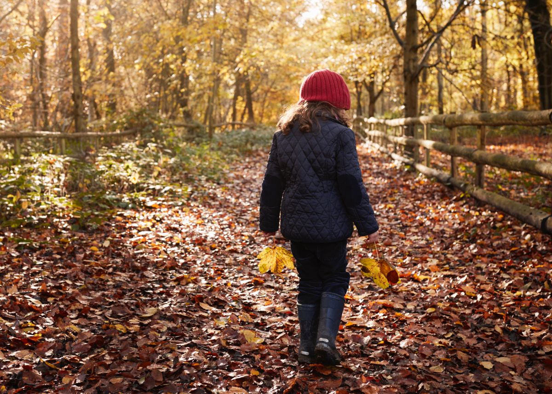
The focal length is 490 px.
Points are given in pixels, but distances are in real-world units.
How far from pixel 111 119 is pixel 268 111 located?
91.4ft

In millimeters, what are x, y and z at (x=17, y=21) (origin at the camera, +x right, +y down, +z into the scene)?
(-9274, -6293, 17656)

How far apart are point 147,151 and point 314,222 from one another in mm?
8768

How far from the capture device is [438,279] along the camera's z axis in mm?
4973

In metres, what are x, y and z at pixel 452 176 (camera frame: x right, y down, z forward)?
(3.01, -0.35, 8.38)

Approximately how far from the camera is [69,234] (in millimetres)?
6133

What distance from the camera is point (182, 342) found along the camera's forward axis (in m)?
3.70

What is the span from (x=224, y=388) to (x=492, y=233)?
4.24 m

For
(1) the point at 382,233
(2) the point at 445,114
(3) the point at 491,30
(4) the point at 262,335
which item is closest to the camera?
(4) the point at 262,335

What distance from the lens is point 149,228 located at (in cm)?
685

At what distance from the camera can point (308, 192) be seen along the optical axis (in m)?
3.27

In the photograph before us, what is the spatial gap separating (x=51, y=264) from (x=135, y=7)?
1649cm

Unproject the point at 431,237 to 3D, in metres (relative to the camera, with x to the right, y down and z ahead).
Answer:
(2.04, 0.53, 6.47)

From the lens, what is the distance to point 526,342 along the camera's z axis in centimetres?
355

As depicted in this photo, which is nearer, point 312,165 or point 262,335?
point 312,165

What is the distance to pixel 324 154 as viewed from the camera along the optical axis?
10.5 feet

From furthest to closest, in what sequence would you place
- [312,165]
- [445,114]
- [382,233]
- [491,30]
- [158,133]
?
[491,30], [158,133], [445,114], [382,233], [312,165]

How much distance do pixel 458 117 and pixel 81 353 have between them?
21.5 ft

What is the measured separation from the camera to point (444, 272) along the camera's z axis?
5141mm

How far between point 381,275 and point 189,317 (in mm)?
1722

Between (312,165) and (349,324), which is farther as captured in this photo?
(349,324)

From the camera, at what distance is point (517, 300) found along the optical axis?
169 inches

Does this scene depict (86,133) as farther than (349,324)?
Yes
